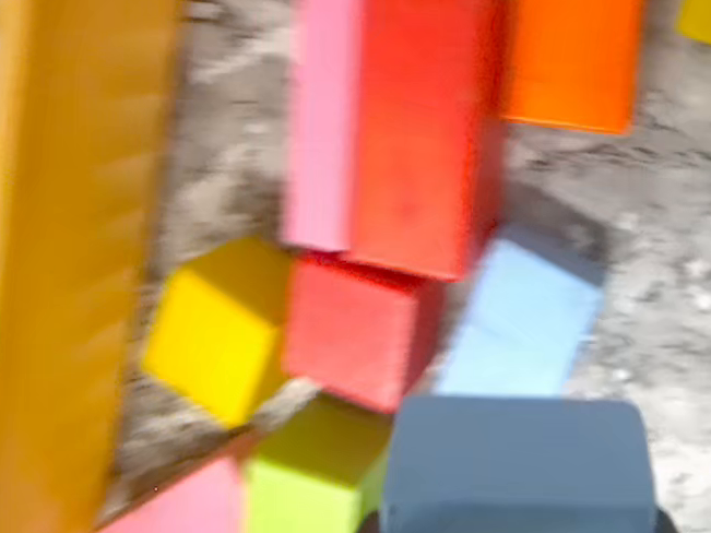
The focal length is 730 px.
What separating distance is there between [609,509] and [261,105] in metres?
0.16

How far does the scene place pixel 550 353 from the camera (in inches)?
6.83

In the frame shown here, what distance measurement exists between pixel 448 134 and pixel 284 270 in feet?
0.23

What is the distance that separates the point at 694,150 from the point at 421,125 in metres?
0.07

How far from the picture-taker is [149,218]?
0.23 meters

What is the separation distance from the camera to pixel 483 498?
0.262ft

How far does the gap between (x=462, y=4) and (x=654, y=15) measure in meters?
0.05

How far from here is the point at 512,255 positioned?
0.561ft

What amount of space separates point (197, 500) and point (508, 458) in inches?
6.57

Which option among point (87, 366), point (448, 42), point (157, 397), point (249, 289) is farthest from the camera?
point (157, 397)

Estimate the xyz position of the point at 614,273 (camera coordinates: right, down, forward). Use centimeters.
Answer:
(6.5, 0.2, 17.6)

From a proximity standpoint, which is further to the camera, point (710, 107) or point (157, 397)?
point (157, 397)

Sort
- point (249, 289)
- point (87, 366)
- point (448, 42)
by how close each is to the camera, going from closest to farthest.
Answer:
point (448, 42), point (249, 289), point (87, 366)

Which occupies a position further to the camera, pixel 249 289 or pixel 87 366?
pixel 87 366

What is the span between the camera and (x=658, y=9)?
6.06 inches

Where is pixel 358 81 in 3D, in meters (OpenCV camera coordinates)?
(0.001, -0.039, 0.163)

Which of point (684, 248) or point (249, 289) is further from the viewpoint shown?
point (249, 289)

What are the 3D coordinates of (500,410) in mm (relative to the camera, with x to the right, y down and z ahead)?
(18, 15, 88)

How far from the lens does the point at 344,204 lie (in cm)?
17.3

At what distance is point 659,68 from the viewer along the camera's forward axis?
6.21 inches

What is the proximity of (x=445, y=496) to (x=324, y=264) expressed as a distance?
10.3 cm

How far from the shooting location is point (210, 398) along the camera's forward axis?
0.20 m

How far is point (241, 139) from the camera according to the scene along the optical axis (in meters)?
0.22
